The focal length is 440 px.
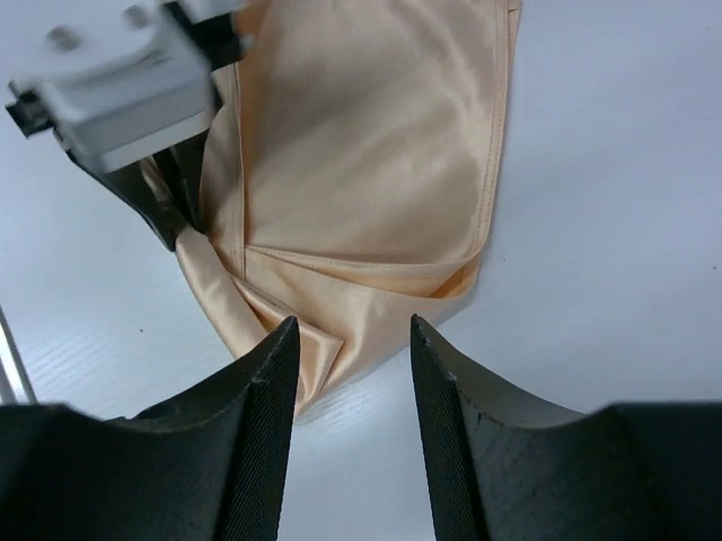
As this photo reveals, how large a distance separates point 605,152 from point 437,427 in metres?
0.223

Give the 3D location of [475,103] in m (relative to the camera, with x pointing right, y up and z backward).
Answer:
(0.070, 0.102, -0.265)

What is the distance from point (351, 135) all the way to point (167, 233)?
12.7 cm

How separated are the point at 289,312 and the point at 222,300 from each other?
45mm

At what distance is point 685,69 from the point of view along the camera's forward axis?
0.818ft

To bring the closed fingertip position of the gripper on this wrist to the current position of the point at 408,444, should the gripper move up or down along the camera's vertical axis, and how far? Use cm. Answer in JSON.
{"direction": "down", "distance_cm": 8.1}

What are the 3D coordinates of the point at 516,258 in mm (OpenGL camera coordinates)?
(91, 8, -256)

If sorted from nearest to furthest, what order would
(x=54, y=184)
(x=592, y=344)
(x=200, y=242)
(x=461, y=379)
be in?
1. (x=461, y=379)
2. (x=592, y=344)
3. (x=200, y=242)
4. (x=54, y=184)

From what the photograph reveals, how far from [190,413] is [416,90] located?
246 mm

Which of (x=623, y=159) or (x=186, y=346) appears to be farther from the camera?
(x=186, y=346)

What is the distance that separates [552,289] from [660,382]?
7.6 cm

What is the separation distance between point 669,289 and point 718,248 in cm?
3.4

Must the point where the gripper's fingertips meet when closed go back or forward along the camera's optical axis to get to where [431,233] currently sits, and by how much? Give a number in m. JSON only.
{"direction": "forward", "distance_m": 0.116}

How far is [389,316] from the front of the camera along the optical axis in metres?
0.264

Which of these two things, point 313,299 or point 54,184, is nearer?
point 313,299

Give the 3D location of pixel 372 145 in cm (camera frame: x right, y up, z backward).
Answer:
(0.9, 7.8, -27.4)

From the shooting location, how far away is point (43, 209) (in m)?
0.309

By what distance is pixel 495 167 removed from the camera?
262 millimetres

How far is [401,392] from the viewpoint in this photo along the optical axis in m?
0.261

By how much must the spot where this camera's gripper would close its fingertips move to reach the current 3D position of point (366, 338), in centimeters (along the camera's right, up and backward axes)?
(0.6, -1.9, -11.6)

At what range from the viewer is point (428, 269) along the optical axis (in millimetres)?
261

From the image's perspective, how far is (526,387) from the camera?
250 millimetres

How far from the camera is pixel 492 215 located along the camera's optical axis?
0.260 m

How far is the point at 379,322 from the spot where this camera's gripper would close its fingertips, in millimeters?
117

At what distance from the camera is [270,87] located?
287mm

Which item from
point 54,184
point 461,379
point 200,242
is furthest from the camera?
point 54,184

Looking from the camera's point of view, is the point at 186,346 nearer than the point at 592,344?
No
